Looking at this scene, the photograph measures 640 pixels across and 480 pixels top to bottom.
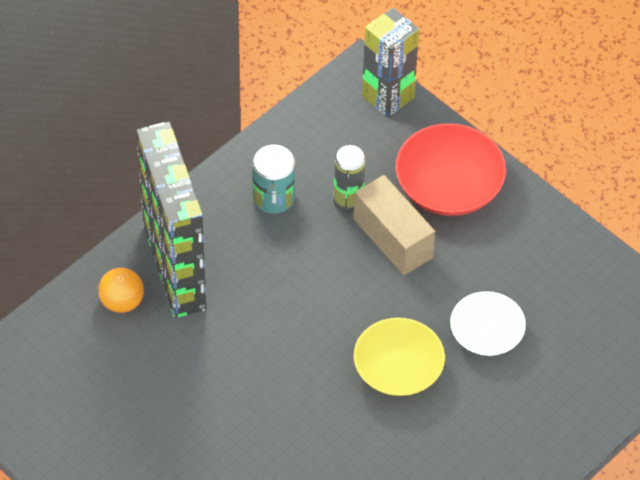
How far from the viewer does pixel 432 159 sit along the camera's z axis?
4.51m

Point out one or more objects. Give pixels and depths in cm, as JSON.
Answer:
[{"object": "bowl", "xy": [488, 323], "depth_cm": 431.8}]

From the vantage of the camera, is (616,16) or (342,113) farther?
(616,16)

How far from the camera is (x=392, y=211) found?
4352mm

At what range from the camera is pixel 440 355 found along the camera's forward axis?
13.930 feet

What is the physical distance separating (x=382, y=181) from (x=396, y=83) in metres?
0.21

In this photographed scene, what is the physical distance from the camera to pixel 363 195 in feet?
14.34

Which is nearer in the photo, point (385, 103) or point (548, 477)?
point (548, 477)

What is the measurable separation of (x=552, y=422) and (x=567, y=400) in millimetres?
51

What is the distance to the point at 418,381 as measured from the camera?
167.25 inches

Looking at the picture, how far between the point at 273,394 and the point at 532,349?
447mm

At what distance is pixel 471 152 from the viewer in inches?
177.35

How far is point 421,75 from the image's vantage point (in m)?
5.56

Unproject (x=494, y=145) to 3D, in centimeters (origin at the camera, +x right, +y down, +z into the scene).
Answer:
(30.7, -16.6, 447.1)

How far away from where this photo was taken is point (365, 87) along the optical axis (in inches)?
179.74

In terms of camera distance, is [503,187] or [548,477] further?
[503,187]

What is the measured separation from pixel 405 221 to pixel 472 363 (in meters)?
0.27

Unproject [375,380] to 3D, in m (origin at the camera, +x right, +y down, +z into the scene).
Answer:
(0.093, 0.235, 4.244)
